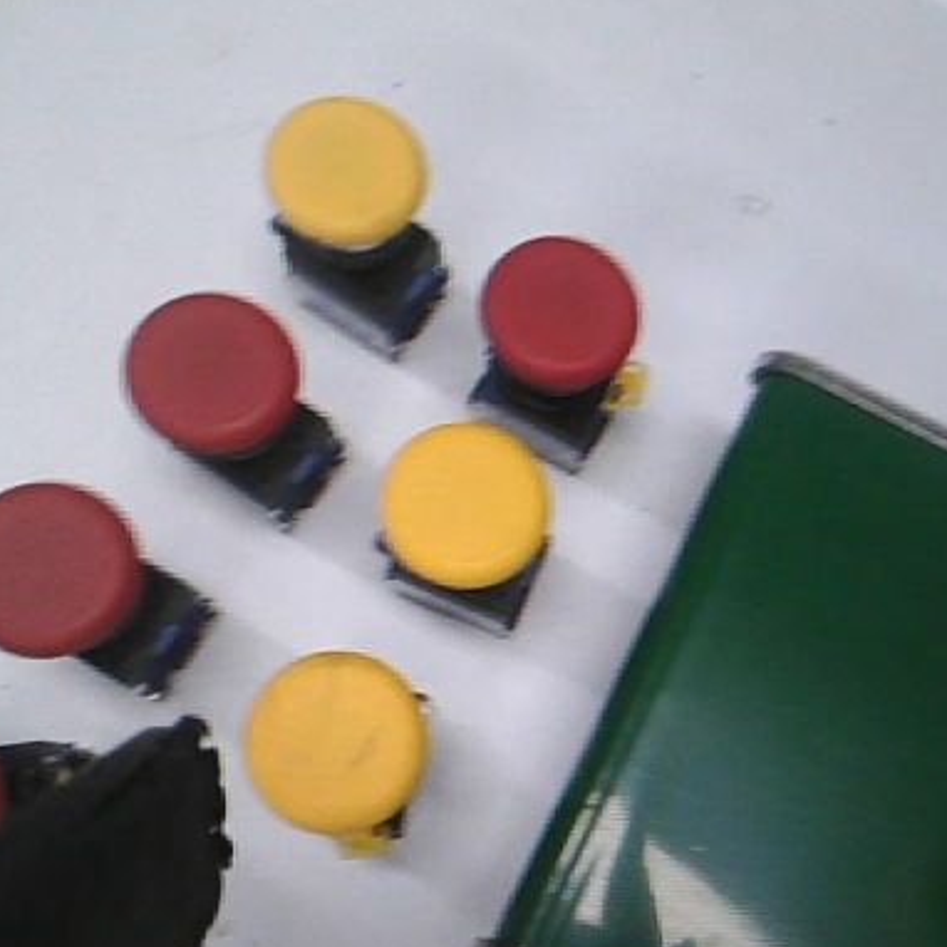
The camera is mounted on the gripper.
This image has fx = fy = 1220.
Looking at the picture, what's the actual width of the yellow button @ (348,172)?
a: 24mm
b: 37mm
b
